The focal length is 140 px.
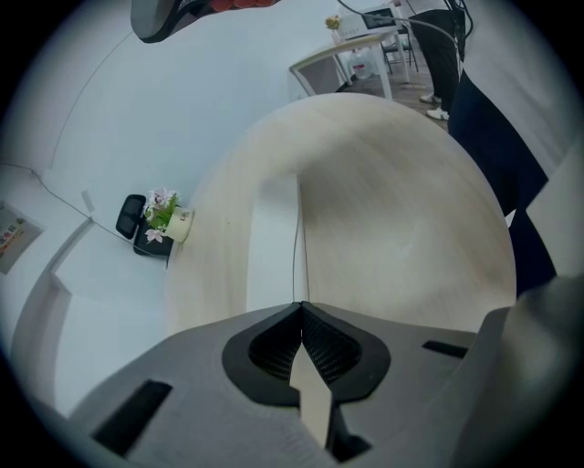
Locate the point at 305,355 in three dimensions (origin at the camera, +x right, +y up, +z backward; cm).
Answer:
(0.8, -10.9, -10.1)

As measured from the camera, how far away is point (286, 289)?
0.133 m

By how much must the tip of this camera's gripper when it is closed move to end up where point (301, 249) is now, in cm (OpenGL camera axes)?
(-0.2, 3.7, -3.2)

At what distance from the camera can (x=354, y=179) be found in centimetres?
12.9

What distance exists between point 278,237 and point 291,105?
408 mm

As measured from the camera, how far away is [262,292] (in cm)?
13.8

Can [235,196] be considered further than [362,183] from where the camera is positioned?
Yes

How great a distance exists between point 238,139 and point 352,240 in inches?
23.65

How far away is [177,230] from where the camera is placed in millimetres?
391

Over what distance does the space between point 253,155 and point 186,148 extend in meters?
0.956

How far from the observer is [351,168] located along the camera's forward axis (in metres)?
0.135

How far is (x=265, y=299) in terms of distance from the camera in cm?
13.4

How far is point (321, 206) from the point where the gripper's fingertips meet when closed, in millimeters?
91

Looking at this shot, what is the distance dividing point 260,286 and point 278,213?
8.4 cm

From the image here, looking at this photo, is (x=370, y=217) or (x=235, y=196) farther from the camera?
(x=235, y=196)

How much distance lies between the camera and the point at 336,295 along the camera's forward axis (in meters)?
0.105

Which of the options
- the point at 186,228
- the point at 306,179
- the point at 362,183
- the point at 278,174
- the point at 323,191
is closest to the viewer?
the point at 362,183

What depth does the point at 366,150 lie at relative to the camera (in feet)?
0.431

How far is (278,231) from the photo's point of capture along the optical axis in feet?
0.499

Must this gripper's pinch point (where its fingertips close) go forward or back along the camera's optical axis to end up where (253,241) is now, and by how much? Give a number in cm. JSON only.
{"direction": "forward", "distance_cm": 4.6}

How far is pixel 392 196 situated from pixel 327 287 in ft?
0.316

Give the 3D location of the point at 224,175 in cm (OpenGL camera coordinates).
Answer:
(-21.7, 17.8, -37.7)

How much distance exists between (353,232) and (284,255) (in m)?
0.073

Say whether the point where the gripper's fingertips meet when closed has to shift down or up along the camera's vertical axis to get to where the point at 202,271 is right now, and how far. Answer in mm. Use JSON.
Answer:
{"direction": "down", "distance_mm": 28}

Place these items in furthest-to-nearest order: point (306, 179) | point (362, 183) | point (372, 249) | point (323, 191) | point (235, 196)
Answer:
1. point (235, 196)
2. point (306, 179)
3. point (323, 191)
4. point (362, 183)
5. point (372, 249)

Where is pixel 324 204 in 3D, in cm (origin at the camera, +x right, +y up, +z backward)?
(3.0, 3.1, -14.0)

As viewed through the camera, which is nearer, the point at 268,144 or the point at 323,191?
the point at 323,191
